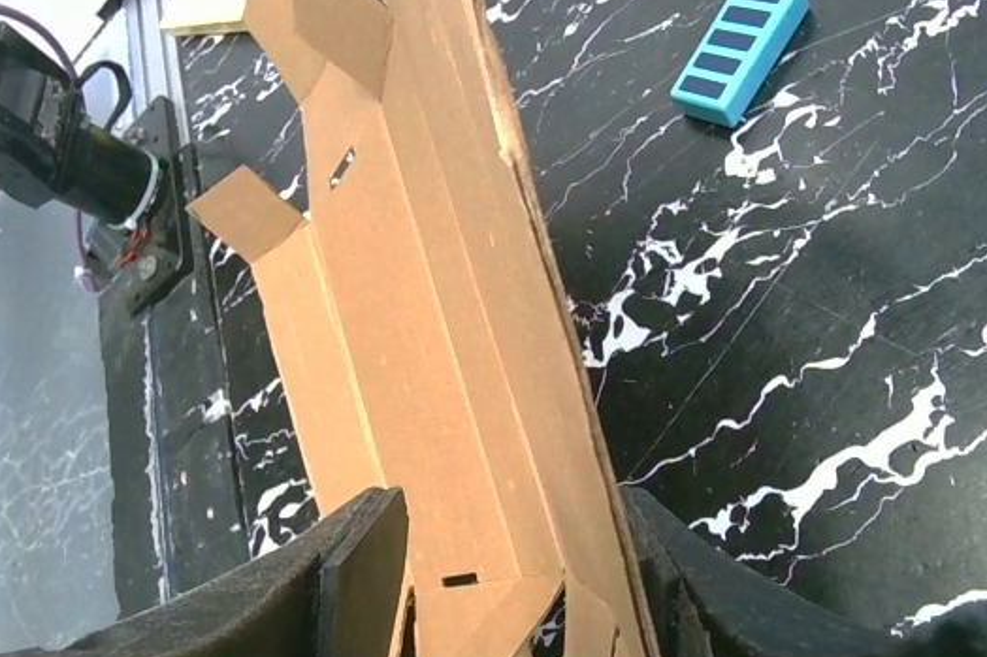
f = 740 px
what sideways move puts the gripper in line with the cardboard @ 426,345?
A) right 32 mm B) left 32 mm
B

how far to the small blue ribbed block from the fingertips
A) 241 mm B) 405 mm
A

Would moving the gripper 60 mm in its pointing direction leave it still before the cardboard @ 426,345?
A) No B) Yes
B

